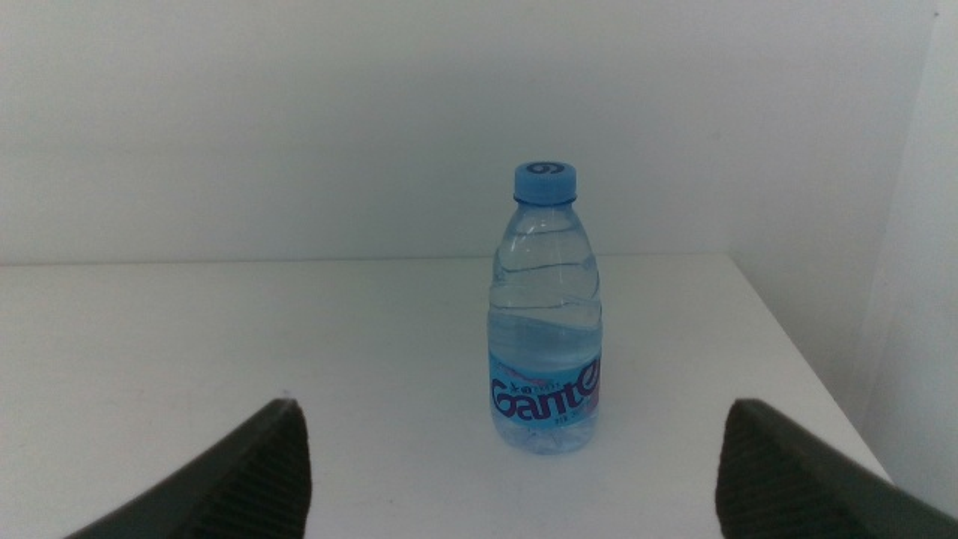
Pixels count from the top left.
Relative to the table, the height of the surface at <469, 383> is 0 cm.
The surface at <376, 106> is 15 cm above the table.
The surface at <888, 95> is 15 cm above the table.
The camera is 26 cm above the table.
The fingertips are 18 cm off the table.
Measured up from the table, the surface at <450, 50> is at 19 cm.
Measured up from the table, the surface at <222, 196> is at 7 cm.
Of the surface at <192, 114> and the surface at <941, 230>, the surface at <192, 114> is higher.
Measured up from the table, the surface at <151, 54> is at 19 cm.
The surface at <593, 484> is 0 cm above the table.
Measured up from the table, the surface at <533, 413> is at 3 cm.
